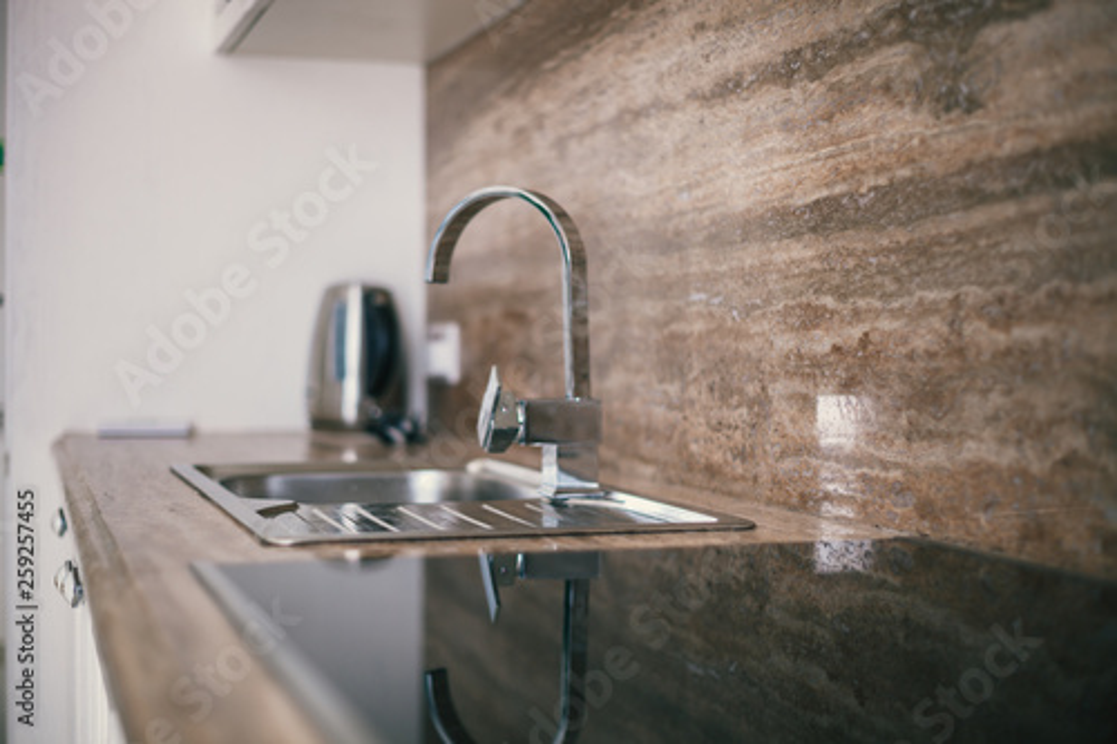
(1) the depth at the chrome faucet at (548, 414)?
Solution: 1.6 m.
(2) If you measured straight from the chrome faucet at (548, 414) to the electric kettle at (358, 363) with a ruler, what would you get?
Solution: 0.8 m.
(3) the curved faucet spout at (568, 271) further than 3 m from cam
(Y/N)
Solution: N.
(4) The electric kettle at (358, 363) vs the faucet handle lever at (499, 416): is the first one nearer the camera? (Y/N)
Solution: N.
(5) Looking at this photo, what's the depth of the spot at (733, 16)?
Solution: 1.6 m.
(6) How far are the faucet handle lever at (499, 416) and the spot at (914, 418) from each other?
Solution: 0.4 m.
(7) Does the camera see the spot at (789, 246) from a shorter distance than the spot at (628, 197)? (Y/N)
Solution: Y.
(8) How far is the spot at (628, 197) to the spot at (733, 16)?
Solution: 0.3 m.
